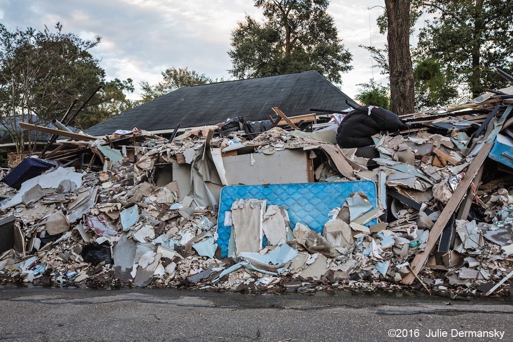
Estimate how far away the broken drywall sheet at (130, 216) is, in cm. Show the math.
Opposite edges: (136, 205), (123, 230)
Physical size ≈ 40.8 cm
Apparent size = √((136 - 123)² + (230 - 205)²) = 28 px
Focal length ≈ 380 px
Depth = focal length · physical size / apparent size = 380 · 40.8 / 28 = 553.7 cm
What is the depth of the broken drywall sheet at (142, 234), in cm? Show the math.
Opposite edges: (134, 239), (154, 229)
Physical size ≈ 29.7 cm
Apparent size = √((154 - 134)² + (239 - 229)²) = 22 px
Depth = focal length · physical size / apparent size = 380 · 29.7 / 22 = 513.0 cm
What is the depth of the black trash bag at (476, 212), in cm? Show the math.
Opposite edges: (476, 204), (476, 221)
Physical size ≈ 21.8 cm
Apparent size = 221 - 204 = 17 px
Depth = focal length · physical size / apparent size = 380 · 21.8 / 17 = 487.3 cm
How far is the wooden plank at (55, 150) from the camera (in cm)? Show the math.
Opposite edges: (44, 158), (63, 144)
Physical size ≈ 45.8 cm
Apparent size = √((63 - 44)² + (158 - 144)²) = 24 px
Depth = focal length · physical size / apparent size = 380 · 45.8 / 24 = 725.2 cm
